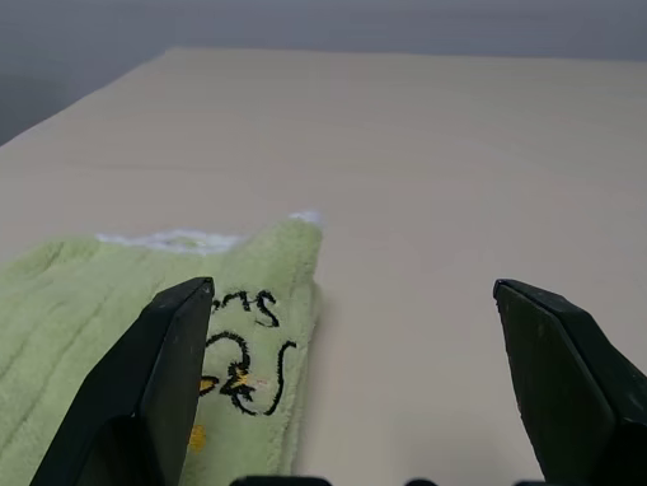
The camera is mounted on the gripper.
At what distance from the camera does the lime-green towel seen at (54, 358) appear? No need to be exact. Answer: That's 6 inches.
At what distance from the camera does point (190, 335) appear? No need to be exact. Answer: That's 4 inches.
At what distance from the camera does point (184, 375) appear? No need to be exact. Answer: That's 4 inches.
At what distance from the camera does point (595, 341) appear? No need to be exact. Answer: That's 4 inches.
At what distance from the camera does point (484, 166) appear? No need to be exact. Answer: That's 17 inches.
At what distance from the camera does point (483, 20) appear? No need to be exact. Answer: That's 37 inches.
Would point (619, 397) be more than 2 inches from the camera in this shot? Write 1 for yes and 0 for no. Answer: 1
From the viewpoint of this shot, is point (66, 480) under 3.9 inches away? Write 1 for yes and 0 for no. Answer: 1
